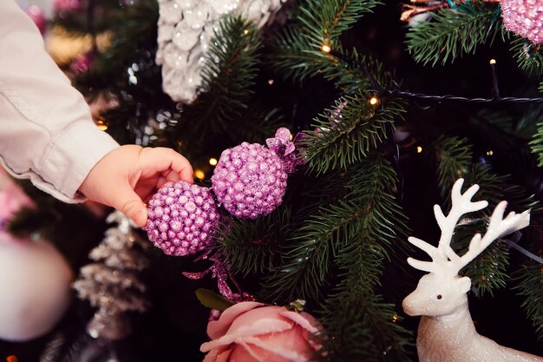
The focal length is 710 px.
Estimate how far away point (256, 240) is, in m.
0.550
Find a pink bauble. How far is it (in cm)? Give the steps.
Pixel: (250, 181)
Edges: (247, 218), (252, 143)
Apparent size = sqrt((252 - 247)^2 + (218 - 143)^2) = 75 px
Real size: about 5.7 cm
Distance = focal length * real size / apparent size = 710 * 5.7 / 75 = 54.0 cm
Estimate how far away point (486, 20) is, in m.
0.550
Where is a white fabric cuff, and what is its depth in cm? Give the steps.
Pixel: (75, 159)
Edges: (50, 193), (96, 127)
Apparent size = sqrt((96 - 50)^2 + (193 - 127)^2) = 80 px
Real size: about 6.7 cm
Distance = focal length * real size / apparent size = 710 * 6.7 / 80 = 59.5 cm
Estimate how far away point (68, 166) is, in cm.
59.6
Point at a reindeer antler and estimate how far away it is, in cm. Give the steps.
Pixel: (476, 242)
Edges: (411, 266), (529, 210)
Apparent size = sqrt((529 - 411)^2 + (266 - 210)^2) = 131 px
Real size: about 9.2 cm
Distance = focal length * real size / apparent size = 710 * 9.2 / 131 = 49.9 cm
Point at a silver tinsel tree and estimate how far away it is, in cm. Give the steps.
Pixel: (114, 279)
Edges: (107, 338), (123, 214)
Apparent size = sqrt((123 - 107)^2 + (338 - 214)^2) = 125 px
Real size: about 14.6 cm
Distance = focal length * real size / apparent size = 710 * 14.6 / 125 = 82.9 cm
